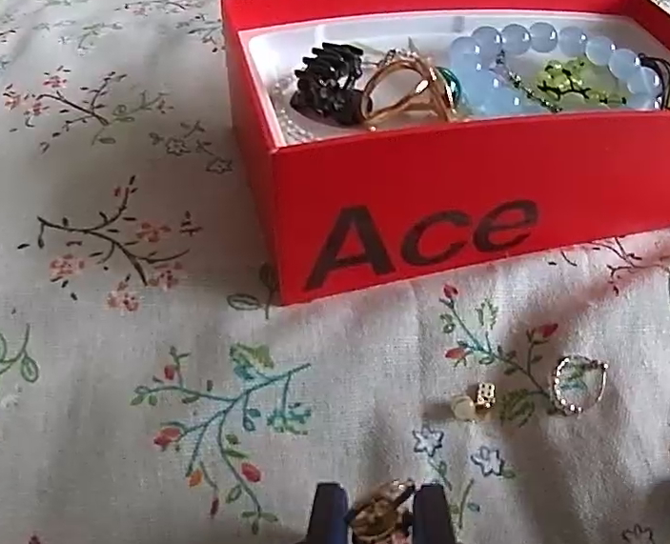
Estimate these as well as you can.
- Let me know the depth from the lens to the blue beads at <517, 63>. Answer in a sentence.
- It's about 19.2 cm away.
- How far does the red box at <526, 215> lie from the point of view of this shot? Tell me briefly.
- Roughly 16.8 cm.
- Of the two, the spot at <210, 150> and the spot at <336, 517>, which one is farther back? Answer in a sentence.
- I think the spot at <210, 150>.
